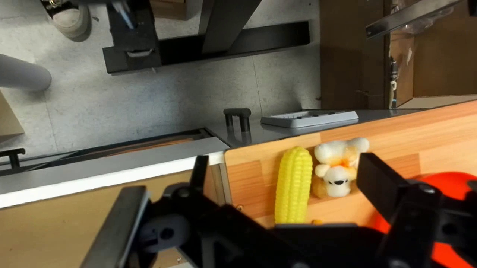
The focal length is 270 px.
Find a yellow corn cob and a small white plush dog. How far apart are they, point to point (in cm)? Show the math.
Yellow corn cob: at (295, 170), depth: about 25.6 cm
Small white plush dog: at (337, 153), depth: about 25.7 cm
Difference across the image: about 4.2 cm
Depth difference = 25.7 - 25.6 = 0.1 cm
Total distance = sqrt(difference across the image^2 + depth difference^2) = sqrt(4.2^2 + 0.1^2) = 4.2 cm
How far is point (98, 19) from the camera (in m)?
0.81
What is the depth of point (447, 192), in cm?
31.6
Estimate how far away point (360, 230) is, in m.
0.10
